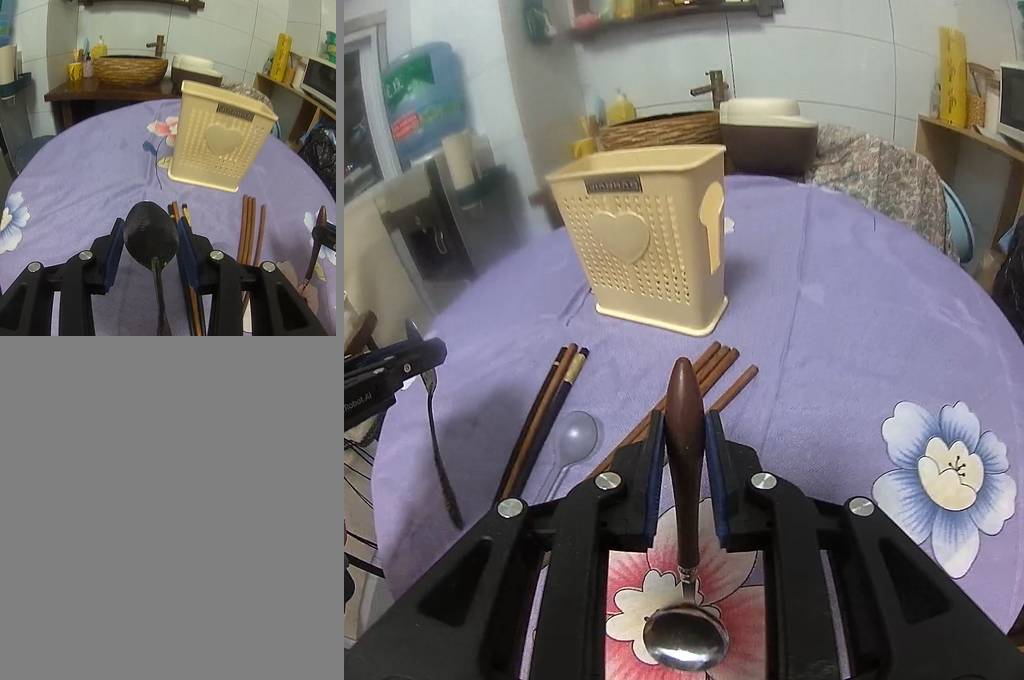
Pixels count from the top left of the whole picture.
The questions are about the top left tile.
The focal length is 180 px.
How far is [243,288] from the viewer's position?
6.2cm

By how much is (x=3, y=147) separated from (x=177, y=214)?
83.7 cm

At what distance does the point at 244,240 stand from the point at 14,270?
0.32 meters

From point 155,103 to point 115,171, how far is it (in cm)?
31.3

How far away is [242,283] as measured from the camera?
0.06m

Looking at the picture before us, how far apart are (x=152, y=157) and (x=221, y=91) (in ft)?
0.57

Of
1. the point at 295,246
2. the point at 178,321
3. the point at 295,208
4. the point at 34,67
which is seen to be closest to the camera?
the point at 178,321

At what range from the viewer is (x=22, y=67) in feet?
1.80

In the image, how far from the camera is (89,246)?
0.19 metres

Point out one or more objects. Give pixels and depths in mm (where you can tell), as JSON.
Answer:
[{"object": "basin counter", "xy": [112, 92], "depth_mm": 686}, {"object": "microwave", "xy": [330, 83]}, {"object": "dark metal spoon", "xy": [151, 237], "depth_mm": 105}, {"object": "cream perforated utensil holder", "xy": [218, 139], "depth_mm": 242}]

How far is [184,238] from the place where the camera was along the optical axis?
9.7cm

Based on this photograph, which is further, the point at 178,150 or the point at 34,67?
the point at 34,67

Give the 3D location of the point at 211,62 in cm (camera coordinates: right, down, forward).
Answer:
(19.9, -45.5, 65.5)

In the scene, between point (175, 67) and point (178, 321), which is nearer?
point (178, 321)

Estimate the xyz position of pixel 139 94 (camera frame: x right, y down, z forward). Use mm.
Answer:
(-117, -313, 706)

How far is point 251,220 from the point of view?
25.9 cm

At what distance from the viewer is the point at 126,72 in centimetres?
67.5

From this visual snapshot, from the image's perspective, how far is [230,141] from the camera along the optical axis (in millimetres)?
242
